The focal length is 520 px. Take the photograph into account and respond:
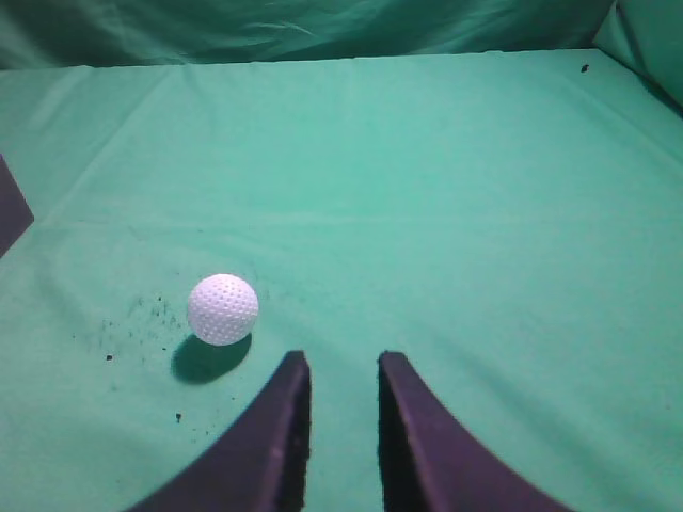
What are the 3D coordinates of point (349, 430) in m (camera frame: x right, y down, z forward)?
(0.003, 0.091, 0.248)

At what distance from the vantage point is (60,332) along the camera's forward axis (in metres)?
0.32

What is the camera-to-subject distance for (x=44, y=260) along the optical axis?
0.37 meters

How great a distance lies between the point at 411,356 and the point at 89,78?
0.59 meters

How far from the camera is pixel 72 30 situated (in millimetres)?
684

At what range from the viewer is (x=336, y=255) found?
0.35 metres

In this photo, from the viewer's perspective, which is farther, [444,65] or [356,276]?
[444,65]

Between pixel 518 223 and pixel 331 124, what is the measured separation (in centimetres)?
21.8

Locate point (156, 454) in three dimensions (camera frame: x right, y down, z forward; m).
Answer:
(-0.088, 0.102, 0.247)

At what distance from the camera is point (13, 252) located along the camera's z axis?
0.38 meters

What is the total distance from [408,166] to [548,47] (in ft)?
1.08

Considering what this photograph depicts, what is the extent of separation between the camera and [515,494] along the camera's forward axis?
2.61 inches

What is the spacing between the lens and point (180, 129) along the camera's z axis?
1.715ft

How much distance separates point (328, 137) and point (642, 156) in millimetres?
260

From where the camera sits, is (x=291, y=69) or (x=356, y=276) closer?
(x=356, y=276)

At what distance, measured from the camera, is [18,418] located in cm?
27.0

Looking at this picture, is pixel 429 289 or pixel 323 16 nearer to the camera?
pixel 429 289

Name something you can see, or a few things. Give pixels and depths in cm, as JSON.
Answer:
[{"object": "ball", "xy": [223, 309], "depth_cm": 27.4}]
